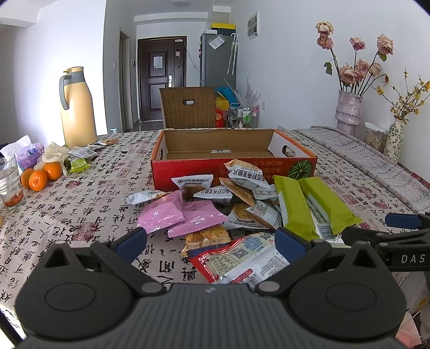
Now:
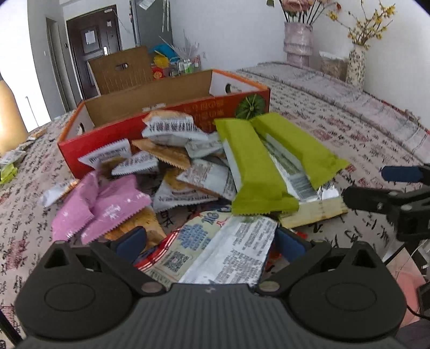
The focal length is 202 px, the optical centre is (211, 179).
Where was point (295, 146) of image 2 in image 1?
[326, 204]
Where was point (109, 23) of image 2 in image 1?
[177, 53]
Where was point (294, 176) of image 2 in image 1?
[322, 224]
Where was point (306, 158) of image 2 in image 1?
[332, 213]
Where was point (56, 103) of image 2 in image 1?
[115, 116]
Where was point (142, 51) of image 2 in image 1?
[209, 92]
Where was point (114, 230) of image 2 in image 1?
[196, 232]
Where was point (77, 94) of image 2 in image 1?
[135, 113]
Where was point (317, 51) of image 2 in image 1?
[363, 122]
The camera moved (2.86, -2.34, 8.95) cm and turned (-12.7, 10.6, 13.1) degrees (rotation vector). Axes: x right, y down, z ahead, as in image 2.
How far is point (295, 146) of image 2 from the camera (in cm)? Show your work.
In image 1: (326, 204)
Lens distortion: too large to triangulate
Estimated depth ≈ 20.0 cm
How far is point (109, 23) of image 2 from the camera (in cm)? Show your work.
In image 1: (177, 53)
Lens distortion: too large to triangulate
Estimated depth ≈ 294.5 cm
